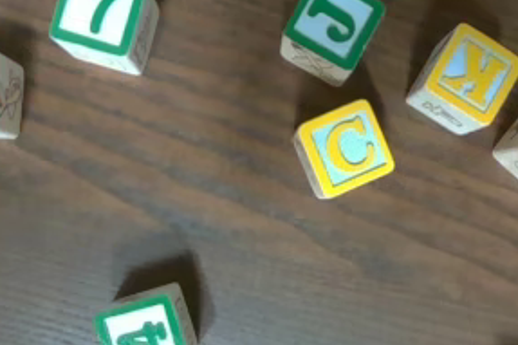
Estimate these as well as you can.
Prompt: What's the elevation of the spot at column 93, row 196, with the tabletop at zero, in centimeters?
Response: 0.0 centimetres.

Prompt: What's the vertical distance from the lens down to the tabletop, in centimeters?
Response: 25.2 centimetres.

